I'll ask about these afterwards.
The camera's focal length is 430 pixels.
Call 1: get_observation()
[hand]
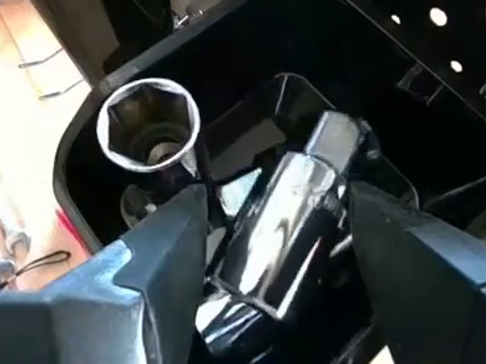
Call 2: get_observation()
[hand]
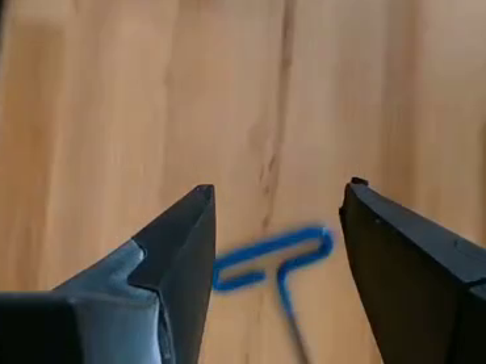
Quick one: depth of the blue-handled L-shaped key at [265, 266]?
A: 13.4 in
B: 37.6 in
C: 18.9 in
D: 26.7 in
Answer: A
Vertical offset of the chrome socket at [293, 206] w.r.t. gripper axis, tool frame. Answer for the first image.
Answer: down by 0.2 in
